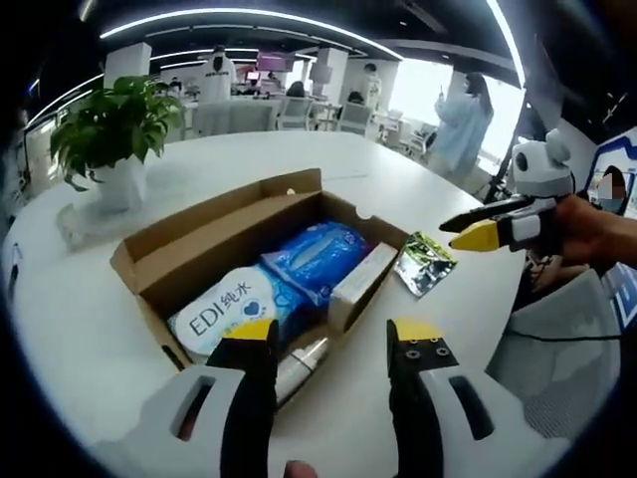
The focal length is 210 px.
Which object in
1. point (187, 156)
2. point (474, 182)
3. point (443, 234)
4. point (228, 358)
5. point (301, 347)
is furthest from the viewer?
point (474, 182)

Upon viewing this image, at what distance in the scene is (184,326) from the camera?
145mm

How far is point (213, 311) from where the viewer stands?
0.538 ft

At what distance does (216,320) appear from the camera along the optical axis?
15.9 cm

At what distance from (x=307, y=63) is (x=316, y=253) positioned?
673.3 cm

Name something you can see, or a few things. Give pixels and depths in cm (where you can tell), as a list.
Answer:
- white bench (80, 299)
- blue soft pack (315, 257): 24.7 cm
- green-and-black pouch (423, 264): 36.2 cm
- open shoe box (199, 249): 19.6 cm
- white-and-blue tissue pack (234, 314): 16.7 cm
- slim white carton (364, 285): 22.2 cm

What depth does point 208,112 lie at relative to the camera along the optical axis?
82.8 centimetres

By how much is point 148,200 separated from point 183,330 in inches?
15.88

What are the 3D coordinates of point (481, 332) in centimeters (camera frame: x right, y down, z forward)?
(25.2, 16.4, 24.9)

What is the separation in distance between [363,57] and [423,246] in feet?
22.39

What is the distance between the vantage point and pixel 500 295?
0.32 meters

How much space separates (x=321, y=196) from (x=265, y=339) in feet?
0.86

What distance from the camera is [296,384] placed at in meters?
0.16

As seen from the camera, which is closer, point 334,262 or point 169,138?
point 334,262

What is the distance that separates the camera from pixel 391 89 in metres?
4.45

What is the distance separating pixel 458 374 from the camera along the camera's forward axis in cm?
5.0

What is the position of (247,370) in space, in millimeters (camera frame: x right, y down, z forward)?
(-30, 52, 63)

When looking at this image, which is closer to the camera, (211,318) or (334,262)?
(211,318)
